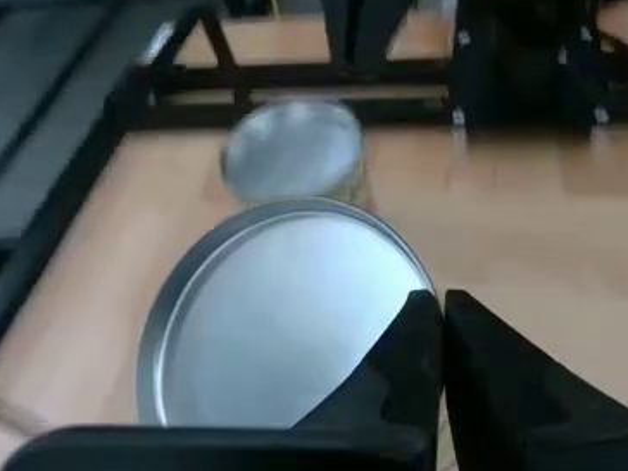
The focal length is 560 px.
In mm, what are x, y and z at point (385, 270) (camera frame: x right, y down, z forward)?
(16, 7, 121)

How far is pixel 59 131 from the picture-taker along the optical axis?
204.4 centimetres

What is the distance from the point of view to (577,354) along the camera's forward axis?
0.872 ft

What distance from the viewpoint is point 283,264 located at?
130 millimetres

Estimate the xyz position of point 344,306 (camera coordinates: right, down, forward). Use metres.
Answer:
(0.007, 0.015, 0.123)

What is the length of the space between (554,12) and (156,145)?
0.350 metres

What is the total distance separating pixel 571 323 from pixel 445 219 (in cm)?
9.7

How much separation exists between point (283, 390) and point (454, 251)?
218 millimetres

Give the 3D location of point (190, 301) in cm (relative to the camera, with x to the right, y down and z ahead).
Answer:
(-2.8, 1.5, 13.4)

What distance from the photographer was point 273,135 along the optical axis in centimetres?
27.0

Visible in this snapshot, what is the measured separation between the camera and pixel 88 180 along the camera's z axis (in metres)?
0.496

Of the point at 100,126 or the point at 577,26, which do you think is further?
the point at 100,126

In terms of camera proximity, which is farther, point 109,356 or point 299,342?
point 109,356

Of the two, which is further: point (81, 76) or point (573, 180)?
point (81, 76)

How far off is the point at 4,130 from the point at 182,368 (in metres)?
2.347

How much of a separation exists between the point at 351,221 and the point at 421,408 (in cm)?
6.9

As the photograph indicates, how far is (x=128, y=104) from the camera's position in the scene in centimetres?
53.2

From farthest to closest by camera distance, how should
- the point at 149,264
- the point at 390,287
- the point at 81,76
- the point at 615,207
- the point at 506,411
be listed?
the point at 81,76
the point at 149,264
the point at 615,207
the point at 390,287
the point at 506,411

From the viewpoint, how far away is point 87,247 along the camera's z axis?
0.457m

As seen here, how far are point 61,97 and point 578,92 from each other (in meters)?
2.159

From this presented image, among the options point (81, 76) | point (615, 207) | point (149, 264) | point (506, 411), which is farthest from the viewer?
point (81, 76)

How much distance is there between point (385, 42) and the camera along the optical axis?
163mm

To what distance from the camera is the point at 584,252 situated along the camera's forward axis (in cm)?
29.8
